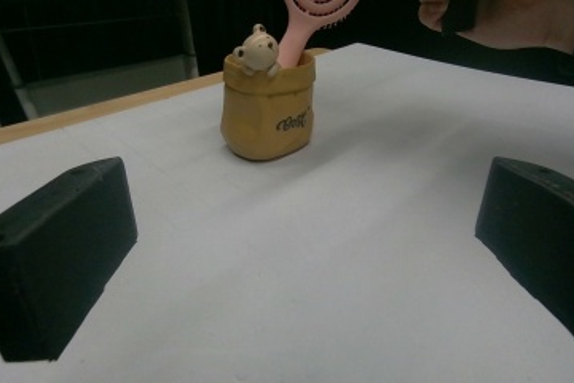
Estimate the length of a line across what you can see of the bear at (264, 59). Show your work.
True size ≈ 3.1 cm
Edges: (245, 40), (276, 71)
Size in the image = √((276 - 245)² + (71 - 40)²) = 44 px
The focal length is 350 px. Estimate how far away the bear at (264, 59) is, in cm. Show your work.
Depth = focal length · true size / size in the image = 350 · 3.1 / 44 = 24.7 cm
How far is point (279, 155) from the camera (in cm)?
30.2
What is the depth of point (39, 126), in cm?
40.3
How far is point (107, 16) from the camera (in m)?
1.496
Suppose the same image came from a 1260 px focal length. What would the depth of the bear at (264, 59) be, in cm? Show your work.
Depth = focal length · true size / size in the image = 1260 · 3.1 / 44 = 88.8 cm
